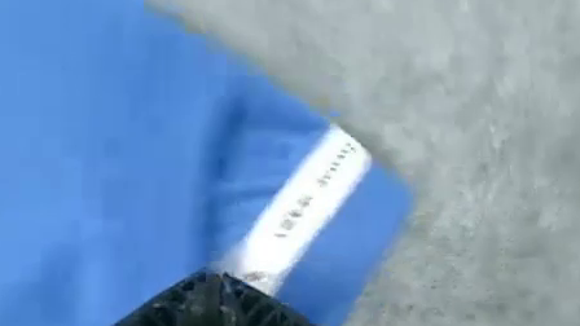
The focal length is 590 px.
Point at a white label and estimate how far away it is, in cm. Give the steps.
Position in the image: (301, 201)
Endpoints: (275, 194), (320, 229)
Size in pixels = √((320 − 275)² + (229 − 194)²) = 57 px
Physical size ≈ 1.5 cm
Distance from the camera = focal length × physical size ÷ size in pixels = 590 × 1.5 ÷ 57 = 15.5 cm
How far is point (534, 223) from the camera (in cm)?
15.7
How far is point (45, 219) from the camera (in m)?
0.145
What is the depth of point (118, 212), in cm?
14.7
